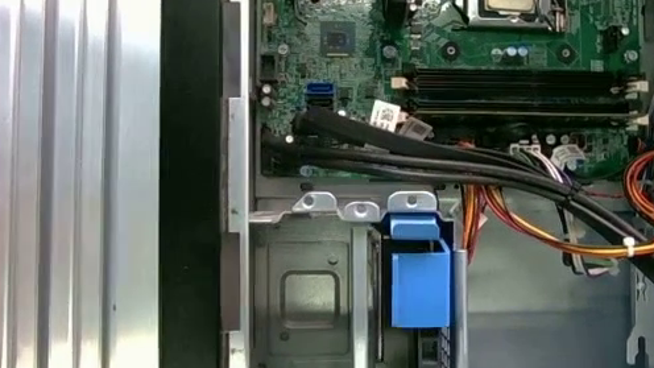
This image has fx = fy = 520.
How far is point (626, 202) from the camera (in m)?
0.326
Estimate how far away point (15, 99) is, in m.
0.330
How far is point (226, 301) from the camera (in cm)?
16.6
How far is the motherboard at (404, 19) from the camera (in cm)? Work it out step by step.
Physical size ≈ 24.6 cm
Opposite edges: (259, 19), (640, 19)
Size in the image = 640 − 259 = 381 px
Distance = focal length × physical size / size in the image = 520 × 24.6 / 381 = 33.6 cm
